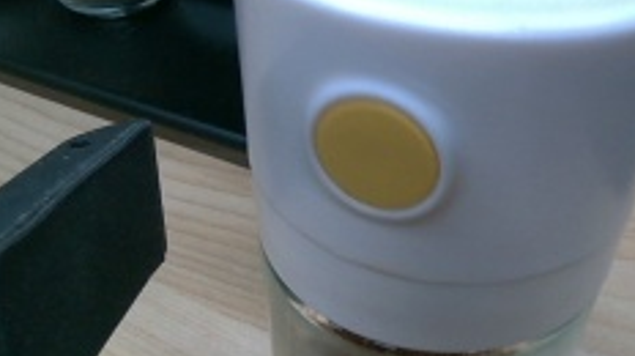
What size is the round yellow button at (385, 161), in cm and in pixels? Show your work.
Actual span: about 1.4 cm
Opposite edges: (331, 107), (422, 198)
Span in the image = sqrt((422 - 331)^2 + (198 - 107)^2) = 129 px
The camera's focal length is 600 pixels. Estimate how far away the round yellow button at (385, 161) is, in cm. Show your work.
Distance from the camera = focal length * actual span / span in the image = 600 * 1.4 / 129 = 6.5 cm
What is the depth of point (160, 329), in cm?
17.1
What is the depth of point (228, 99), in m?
0.249
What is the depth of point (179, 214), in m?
0.209
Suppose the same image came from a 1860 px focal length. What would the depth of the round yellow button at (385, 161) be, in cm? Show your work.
Distance from the camera = focal length * actual span / span in the image = 1860 * 1.4 / 129 = 20.2 cm
